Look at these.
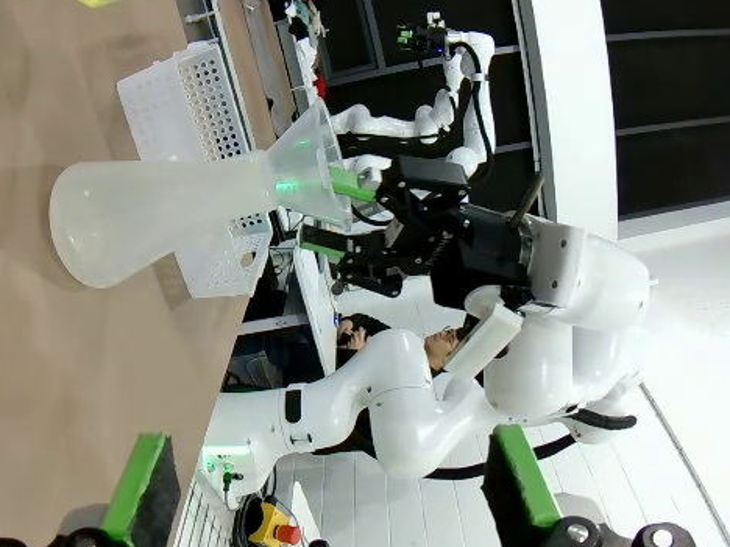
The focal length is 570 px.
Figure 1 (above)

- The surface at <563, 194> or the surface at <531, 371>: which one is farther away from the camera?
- the surface at <563, 194>
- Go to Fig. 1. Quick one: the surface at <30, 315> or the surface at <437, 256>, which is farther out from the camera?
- the surface at <437, 256>
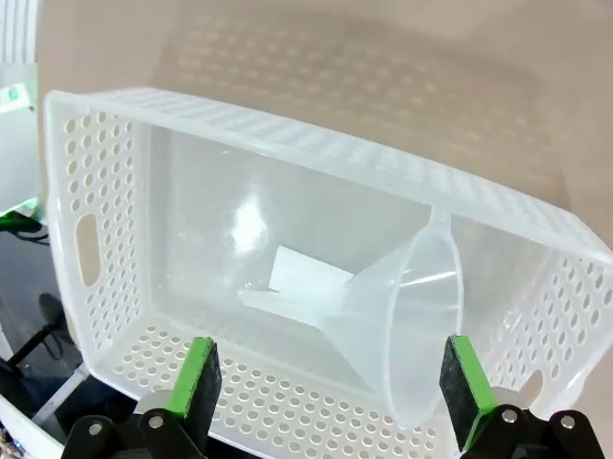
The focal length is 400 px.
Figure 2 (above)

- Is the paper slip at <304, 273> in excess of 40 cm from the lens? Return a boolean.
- false
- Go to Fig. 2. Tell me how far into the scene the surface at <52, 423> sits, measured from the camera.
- about 117.4 cm
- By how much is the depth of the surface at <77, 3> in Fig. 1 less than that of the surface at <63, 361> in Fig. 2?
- 162.8 cm
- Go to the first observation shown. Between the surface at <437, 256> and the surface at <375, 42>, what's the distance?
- about 417.7 cm
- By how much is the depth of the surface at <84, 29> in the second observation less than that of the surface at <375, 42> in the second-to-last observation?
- 400.9 cm
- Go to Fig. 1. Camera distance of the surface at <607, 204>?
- about 465.4 cm
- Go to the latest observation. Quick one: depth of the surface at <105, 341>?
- about 26.7 cm
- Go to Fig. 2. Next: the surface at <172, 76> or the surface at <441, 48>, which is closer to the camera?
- the surface at <441, 48>
